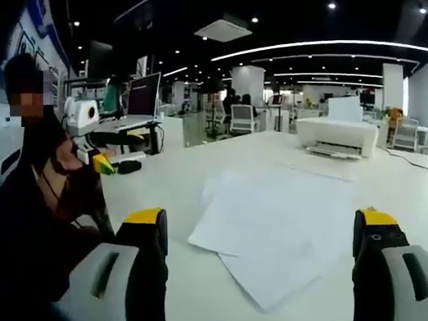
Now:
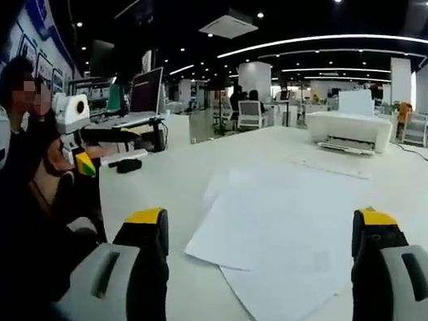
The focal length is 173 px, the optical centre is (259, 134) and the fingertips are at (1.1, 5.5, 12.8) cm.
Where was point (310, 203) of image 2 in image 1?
[298, 202]
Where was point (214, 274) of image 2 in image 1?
[213, 260]
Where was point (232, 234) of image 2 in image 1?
[228, 227]
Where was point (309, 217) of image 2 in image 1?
[297, 214]
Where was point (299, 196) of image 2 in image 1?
[288, 196]
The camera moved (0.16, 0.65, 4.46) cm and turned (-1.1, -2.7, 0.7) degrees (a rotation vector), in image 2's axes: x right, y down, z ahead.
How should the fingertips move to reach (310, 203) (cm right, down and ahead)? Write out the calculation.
Match in image 1: (298, 202)
Lens distortion: small
With the camera's turn undone = (298, 202) rotated by (1.1, 2.7, -0.7) degrees = (307, 198)
Disparity in y = 198 - 203 = -5 px, too small to triangulate
Depth ~ 34.0 cm
Right of the camera ~ 10.9 cm
Down from the camera ~ 14.9 cm
From the fingertips = (right, down, depth) - fingertips = (10.9, 14.9, 34.0) - (1.1, 5.5, 12.8) = (9.8, 9.4, 21.2) cm
Between the fingers? no
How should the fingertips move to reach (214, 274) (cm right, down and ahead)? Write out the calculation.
Match in image 1: (213, 260)
Lens distortion: too large to triangulate
Depth ~ 16.7 cm
Right of the camera ~ -6.1 cm
Down from the camera ~ 18.7 cm
From the fingertips = (right, down, depth) - fingertips = (-6.1, 18.7, 16.7) - (1.1, 5.5, 12.8) = (-7.2, 13.2, 3.9) cm
Between the fingers? no
